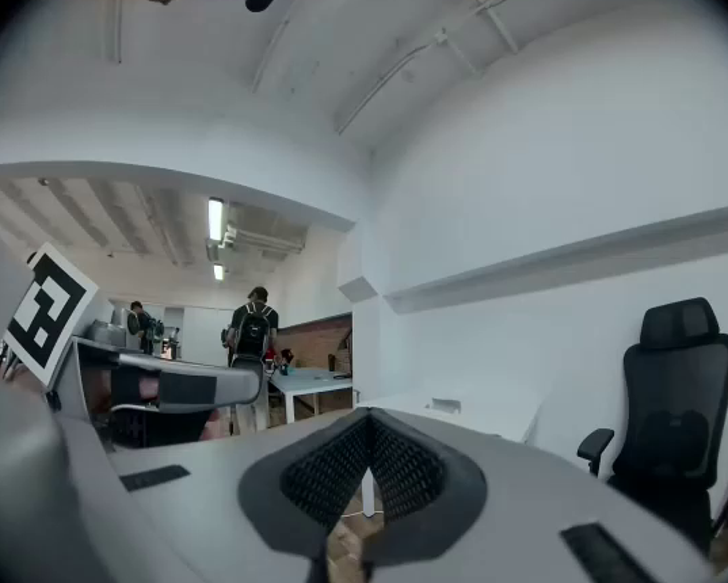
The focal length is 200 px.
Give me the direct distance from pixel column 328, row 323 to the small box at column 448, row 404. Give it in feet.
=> 6.7 ft
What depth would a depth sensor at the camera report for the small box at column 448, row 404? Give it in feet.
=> 2.8 ft
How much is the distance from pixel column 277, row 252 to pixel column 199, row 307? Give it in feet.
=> 9.7 ft
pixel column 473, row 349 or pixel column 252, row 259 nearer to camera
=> pixel column 473, row 349
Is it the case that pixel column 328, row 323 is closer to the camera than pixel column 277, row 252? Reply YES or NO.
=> YES
